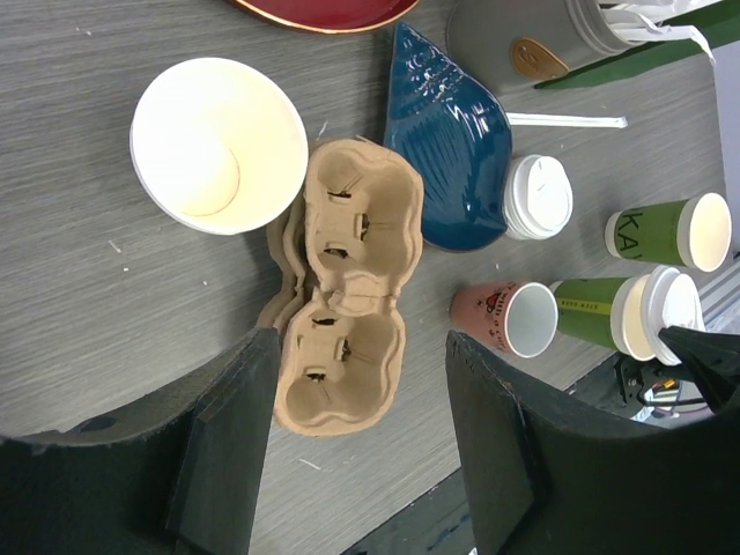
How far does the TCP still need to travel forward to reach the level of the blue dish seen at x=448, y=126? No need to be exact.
about 0.31 m
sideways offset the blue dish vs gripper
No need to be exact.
right: 0.08 m
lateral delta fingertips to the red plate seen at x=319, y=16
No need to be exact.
left: 0.04 m
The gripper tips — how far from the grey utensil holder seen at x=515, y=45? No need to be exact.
about 0.35 m
